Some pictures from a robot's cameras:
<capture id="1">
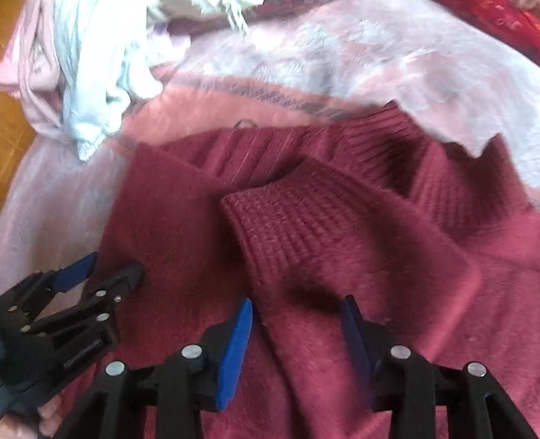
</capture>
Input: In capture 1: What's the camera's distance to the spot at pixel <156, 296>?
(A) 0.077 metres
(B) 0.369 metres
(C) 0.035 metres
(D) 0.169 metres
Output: D
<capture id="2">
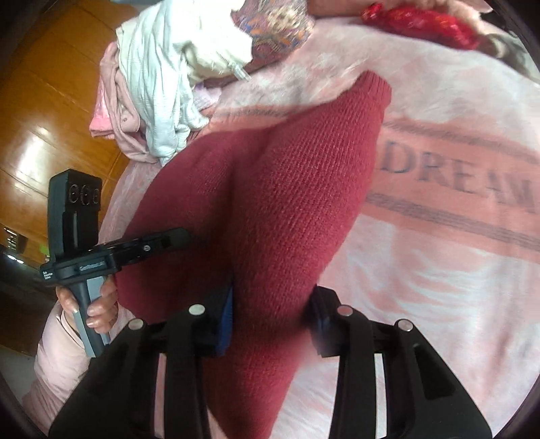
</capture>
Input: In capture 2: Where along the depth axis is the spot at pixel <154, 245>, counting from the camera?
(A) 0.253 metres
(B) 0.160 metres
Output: B
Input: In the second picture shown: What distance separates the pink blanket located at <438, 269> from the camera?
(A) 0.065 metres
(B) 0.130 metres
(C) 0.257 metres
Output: B
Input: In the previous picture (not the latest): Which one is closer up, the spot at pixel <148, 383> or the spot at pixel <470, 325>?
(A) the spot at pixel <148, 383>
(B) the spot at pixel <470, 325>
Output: A
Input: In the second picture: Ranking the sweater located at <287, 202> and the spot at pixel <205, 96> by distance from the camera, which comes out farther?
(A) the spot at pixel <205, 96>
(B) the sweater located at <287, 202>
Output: A
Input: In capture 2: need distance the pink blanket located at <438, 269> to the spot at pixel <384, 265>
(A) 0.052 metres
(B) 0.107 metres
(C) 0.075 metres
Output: A
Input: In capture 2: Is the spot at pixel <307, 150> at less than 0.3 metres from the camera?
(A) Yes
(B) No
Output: A
